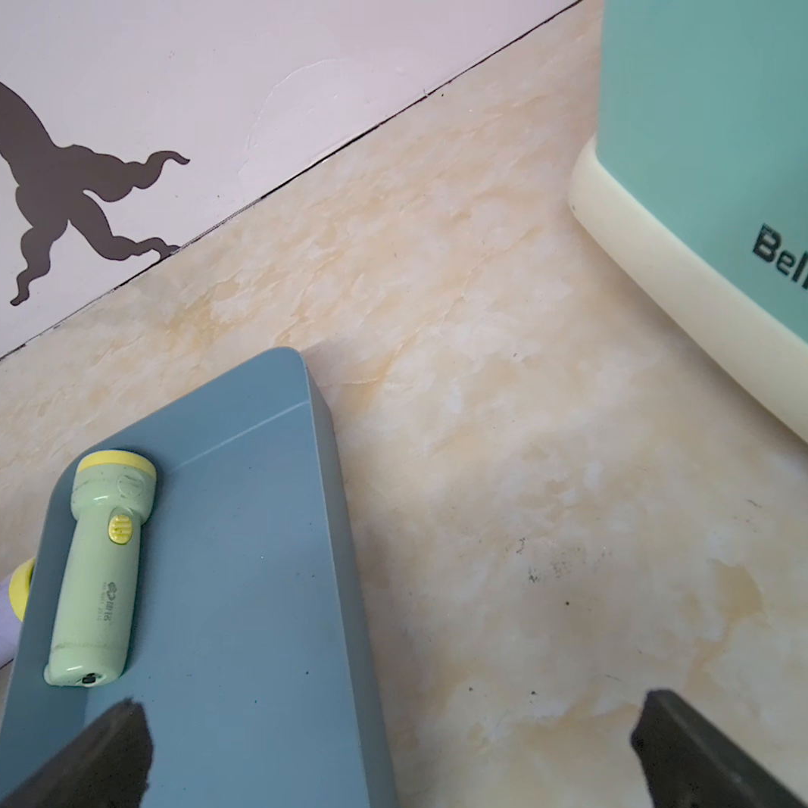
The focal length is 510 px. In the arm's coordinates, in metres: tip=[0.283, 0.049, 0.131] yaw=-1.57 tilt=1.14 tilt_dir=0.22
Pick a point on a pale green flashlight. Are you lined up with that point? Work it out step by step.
Pale green flashlight: at (112, 497)
Where the gripper would land if it went straight down: (539, 785)
Error right in the picture ≈ -0.221 m
Error up in the picture ≈ 0.136 m
Picture right, in the arm's axes = (cos(yaw), sin(yaw)) = (cos(-1.57), sin(-1.57)) = (0.001, -1.000)
Picture up, in the arm's axes = (-sin(yaw), cos(yaw)) = (1.000, 0.001)
Move = error right × picture right + error up × picture up = -0.221 × (0.001, -1.000) + 0.136 × (1.000, 0.001) = (0.136, 0.221) m
Goal = tip + move = (0.283, 0.049) + (0.136, 0.221) = (0.419, 0.270) m
Length of the move = √(0.136² + 0.221²) = 0.259 m
Lined up (within 0.02 m)? 0.259 ≥ 0.02, so no
